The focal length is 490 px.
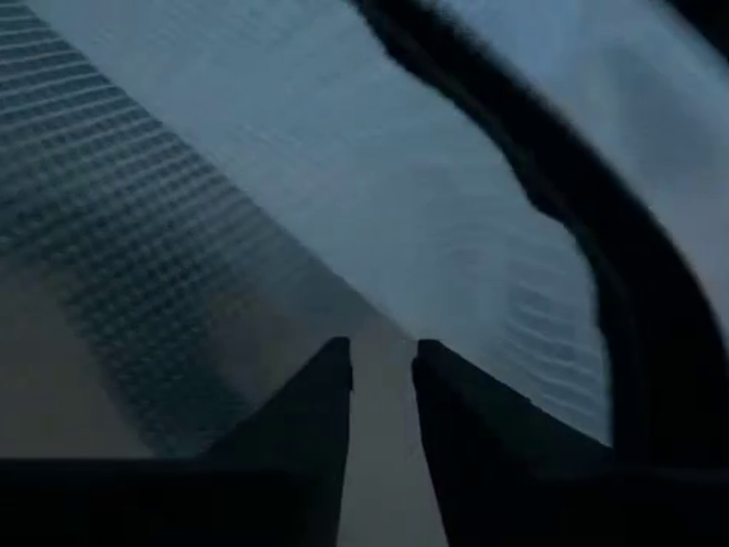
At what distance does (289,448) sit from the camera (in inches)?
2.36

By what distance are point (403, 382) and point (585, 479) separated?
0.104m

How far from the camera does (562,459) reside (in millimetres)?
59

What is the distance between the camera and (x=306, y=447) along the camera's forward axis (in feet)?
0.199

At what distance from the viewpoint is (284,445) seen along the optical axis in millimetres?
61

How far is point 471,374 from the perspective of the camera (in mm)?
86

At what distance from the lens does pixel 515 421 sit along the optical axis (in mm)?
69

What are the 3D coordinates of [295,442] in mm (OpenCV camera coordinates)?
(-9, 21, 61)

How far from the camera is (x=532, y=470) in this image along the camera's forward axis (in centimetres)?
5.7

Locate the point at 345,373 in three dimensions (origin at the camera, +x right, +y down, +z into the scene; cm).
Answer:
(-0.3, 1.7, 8.7)

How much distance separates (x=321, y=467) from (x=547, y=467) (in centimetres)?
2.6

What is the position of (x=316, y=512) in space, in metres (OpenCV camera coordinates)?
(-0.005, 0.025, 0.050)

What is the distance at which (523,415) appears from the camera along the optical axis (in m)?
0.071

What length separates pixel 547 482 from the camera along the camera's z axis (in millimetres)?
53
